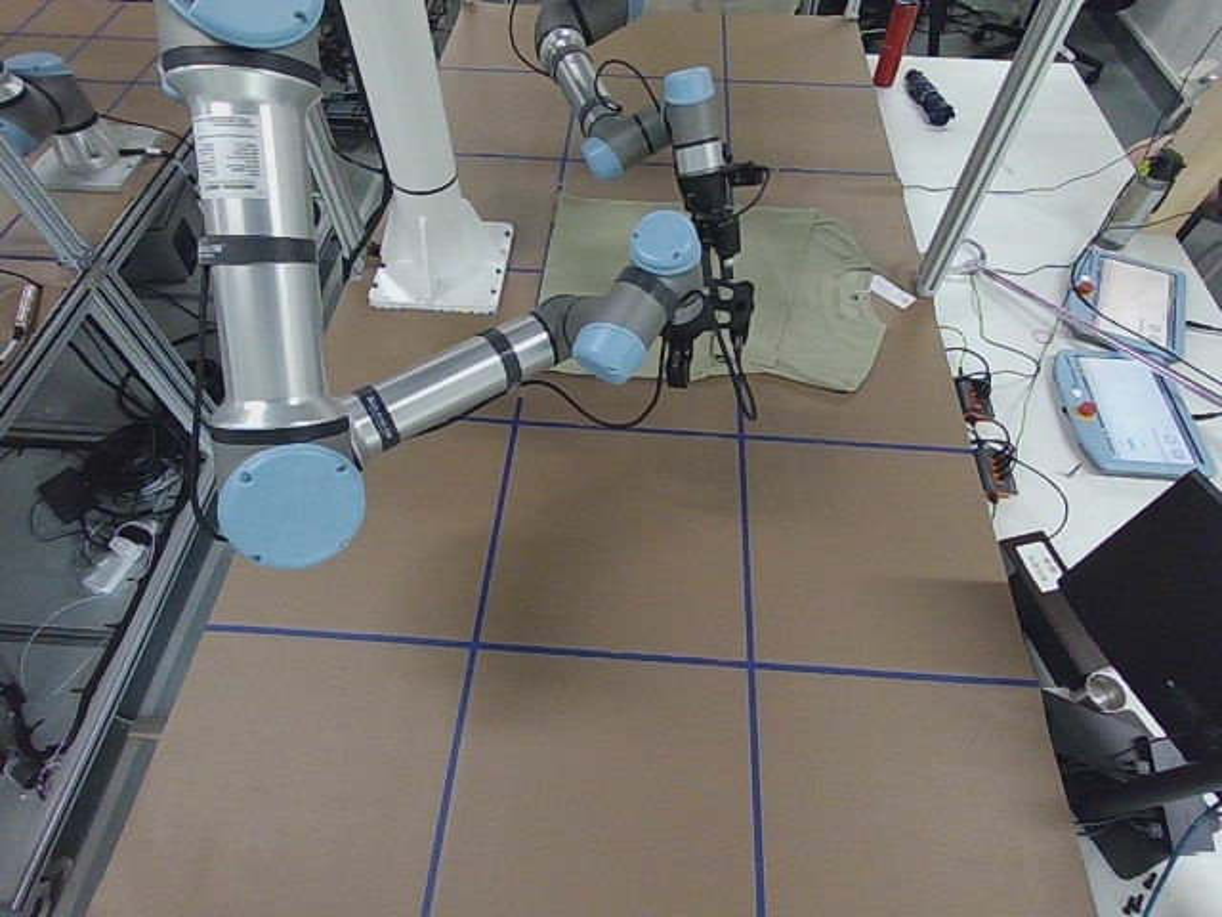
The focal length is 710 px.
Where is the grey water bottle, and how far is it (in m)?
(1144, 193), 1.566 m
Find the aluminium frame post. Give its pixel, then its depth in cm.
(1047, 31), 102.1 cm
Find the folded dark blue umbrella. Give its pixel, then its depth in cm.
(921, 90), 203.9 cm
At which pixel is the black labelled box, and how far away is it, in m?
(1066, 658), 1.065 m
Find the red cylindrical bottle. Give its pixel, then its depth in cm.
(900, 29), 197.7 cm
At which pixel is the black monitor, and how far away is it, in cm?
(1150, 595), 86.5 cm
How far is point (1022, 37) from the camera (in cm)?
105.4
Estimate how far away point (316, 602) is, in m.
1.058
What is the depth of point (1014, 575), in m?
1.112
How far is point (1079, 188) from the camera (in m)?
1.829
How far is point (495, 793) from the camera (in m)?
0.910
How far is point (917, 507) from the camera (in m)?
1.155
